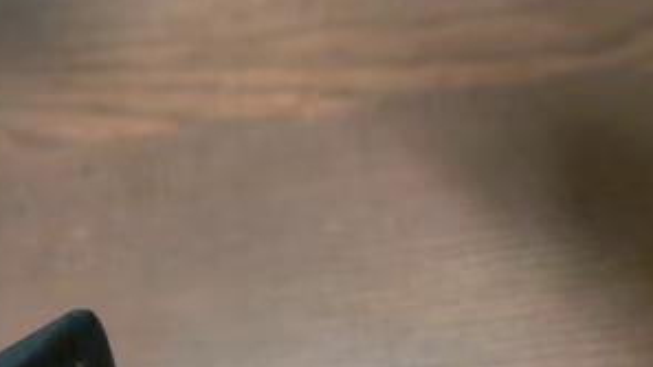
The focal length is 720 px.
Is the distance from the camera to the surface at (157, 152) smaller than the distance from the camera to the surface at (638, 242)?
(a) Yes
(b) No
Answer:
(b) No
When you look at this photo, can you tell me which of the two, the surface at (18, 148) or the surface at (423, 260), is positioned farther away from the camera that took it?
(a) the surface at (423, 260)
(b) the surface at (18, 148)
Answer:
(b) the surface at (18, 148)
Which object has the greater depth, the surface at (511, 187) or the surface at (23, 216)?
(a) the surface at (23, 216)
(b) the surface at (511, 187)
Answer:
(a) the surface at (23, 216)
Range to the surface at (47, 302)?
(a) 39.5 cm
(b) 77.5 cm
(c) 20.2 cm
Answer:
(a) 39.5 cm
